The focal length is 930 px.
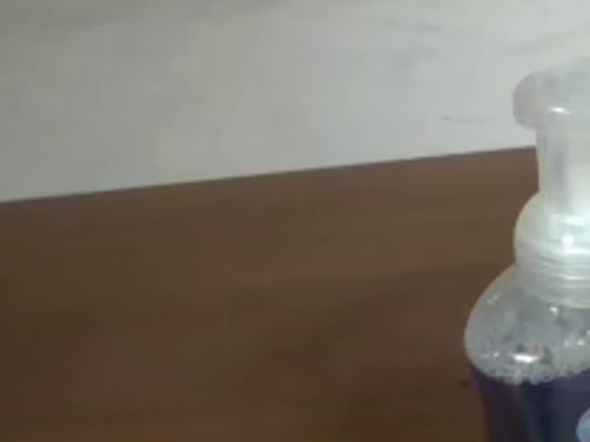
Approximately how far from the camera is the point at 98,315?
528mm

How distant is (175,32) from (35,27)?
0.303ft

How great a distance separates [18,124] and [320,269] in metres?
0.28

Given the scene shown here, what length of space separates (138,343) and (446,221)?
0.19 meters

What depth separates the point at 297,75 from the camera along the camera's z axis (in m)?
0.63

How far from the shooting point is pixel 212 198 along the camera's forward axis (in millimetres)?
641

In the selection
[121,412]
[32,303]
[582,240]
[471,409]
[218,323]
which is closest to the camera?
[582,240]

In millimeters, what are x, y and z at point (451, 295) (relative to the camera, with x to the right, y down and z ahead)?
(81, 38, 467)

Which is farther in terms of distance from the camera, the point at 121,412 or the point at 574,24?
the point at 574,24

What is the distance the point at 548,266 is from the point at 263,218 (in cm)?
36.2

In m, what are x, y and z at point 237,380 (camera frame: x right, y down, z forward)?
(-0.025, 0.075, 0.441)

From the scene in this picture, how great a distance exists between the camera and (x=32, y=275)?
0.59 meters

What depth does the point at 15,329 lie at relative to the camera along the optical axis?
1.756 feet

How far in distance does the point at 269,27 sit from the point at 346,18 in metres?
0.05

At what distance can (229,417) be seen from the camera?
0.42 metres

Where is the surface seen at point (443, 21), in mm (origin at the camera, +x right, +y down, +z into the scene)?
(96, -127, 590)

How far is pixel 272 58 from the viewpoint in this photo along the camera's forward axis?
0.62m

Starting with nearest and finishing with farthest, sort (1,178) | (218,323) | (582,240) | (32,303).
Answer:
(582,240) → (218,323) → (32,303) → (1,178)

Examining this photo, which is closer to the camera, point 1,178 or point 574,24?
point 574,24

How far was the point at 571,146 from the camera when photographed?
23.2cm

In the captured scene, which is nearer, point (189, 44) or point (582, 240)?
point (582, 240)

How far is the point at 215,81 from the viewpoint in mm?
641

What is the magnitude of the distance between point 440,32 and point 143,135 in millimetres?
218
